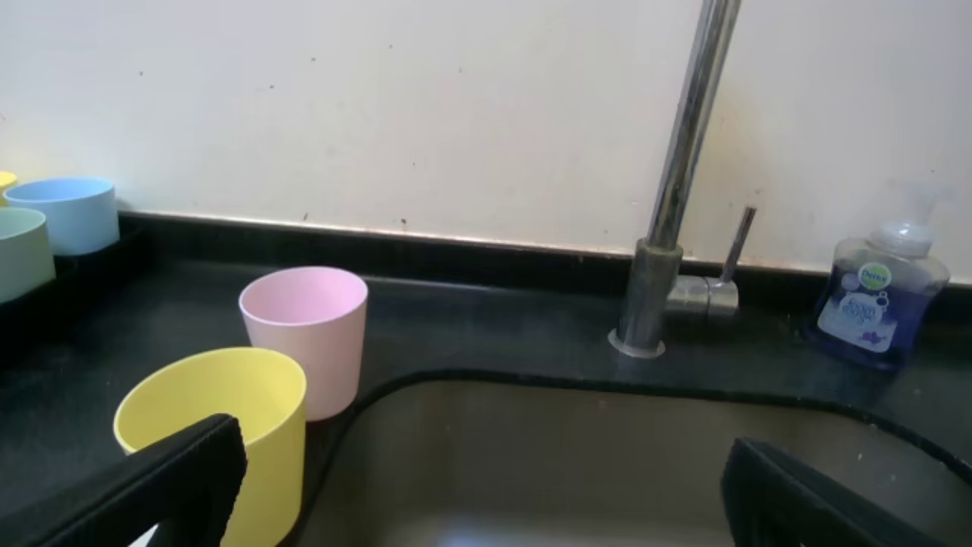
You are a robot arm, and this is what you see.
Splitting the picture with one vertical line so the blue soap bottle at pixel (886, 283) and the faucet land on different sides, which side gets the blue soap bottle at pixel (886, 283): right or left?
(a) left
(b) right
(b)
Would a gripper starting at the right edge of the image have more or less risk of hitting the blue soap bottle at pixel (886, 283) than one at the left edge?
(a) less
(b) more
(b)
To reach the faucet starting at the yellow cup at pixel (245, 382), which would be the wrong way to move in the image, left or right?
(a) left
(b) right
(a)
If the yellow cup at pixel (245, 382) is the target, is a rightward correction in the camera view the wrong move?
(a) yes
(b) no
(a)
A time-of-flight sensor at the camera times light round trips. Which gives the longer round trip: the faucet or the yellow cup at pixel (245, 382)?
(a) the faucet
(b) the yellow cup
(a)
